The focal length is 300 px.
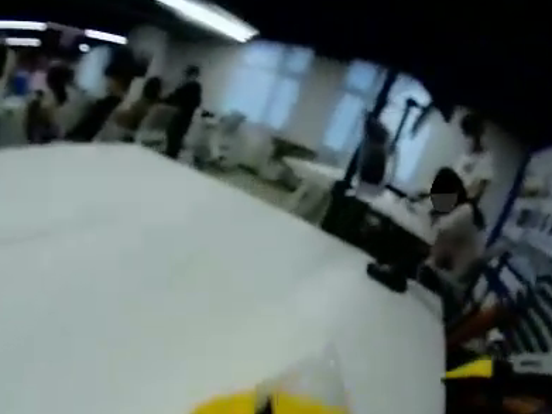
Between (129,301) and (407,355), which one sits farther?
(407,355)

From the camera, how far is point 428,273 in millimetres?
1331

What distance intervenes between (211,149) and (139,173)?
7.920 ft

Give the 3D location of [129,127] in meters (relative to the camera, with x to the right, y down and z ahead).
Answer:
(-1.372, -0.799, 2.509)

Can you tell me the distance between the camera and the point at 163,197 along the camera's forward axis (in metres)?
0.602

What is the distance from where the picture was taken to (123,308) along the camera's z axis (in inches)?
10.33

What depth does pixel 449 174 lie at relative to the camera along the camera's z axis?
1.581 meters

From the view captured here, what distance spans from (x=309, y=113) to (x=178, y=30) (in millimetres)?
3181

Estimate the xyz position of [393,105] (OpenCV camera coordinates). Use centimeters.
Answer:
(166.5, -151.0, 386.0)

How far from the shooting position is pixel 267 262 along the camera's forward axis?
0.479 metres

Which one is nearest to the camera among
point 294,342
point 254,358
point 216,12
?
point 254,358

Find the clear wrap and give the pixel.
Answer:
(333,370)

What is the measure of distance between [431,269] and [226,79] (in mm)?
4638

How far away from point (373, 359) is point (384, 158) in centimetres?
75.4

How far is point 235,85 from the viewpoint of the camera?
480.1cm

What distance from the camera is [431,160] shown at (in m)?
3.726

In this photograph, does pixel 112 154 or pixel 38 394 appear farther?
pixel 112 154

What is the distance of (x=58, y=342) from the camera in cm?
18.7
